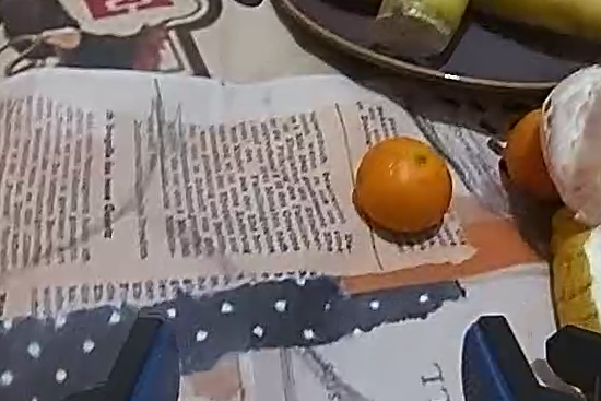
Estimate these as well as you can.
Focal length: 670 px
The estimated distance from the newspaper-print cloth at pixel [105, 224] to the small tangerine at pixel [402, 186] is 9.9cm.
The width of the small tangerine at pixel [402, 186] is 3.4cm.
Of the newspaper-print cloth at pixel [105, 224] and the dark plate at pixel [498, 60], the lower depth value goes to the newspaper-print cloth.
